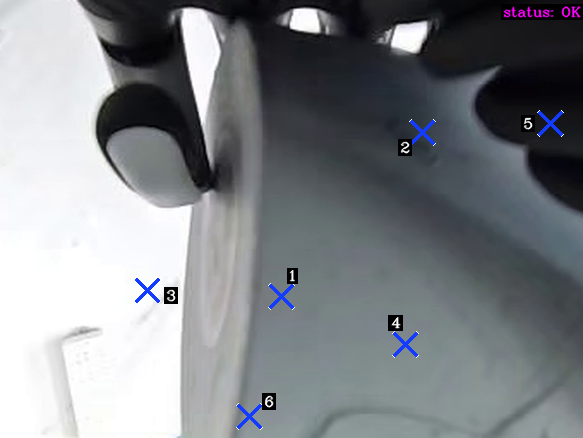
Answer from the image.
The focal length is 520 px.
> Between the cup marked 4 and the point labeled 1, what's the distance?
~2 cm
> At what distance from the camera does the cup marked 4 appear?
~8 cm
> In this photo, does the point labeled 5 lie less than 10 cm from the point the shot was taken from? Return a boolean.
true
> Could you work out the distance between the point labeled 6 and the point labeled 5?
~6 cm
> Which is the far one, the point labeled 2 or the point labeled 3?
the point labeled 3
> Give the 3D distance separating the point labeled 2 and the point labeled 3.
~83 cm
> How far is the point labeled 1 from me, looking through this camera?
~8 cm
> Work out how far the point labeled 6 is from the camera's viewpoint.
~8 cm
